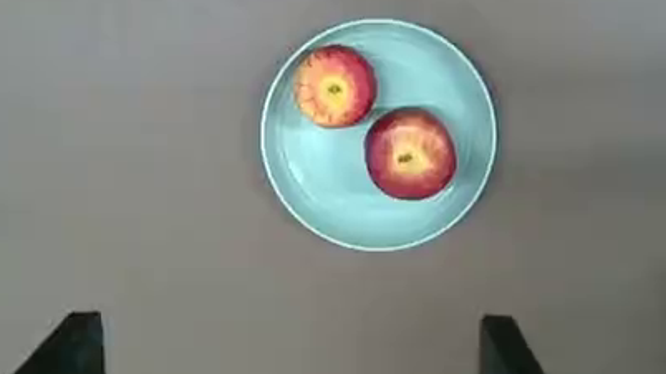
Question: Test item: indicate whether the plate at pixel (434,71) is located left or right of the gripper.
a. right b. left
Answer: a

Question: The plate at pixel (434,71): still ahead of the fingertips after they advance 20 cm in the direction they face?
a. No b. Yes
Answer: b

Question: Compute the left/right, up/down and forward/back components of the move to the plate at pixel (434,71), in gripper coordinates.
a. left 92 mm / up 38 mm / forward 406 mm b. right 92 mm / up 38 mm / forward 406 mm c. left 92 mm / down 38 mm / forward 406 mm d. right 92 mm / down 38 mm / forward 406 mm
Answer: b

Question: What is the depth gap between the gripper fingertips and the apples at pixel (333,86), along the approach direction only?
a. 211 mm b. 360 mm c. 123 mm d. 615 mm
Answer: b

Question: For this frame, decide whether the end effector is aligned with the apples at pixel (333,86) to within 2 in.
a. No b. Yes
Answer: b

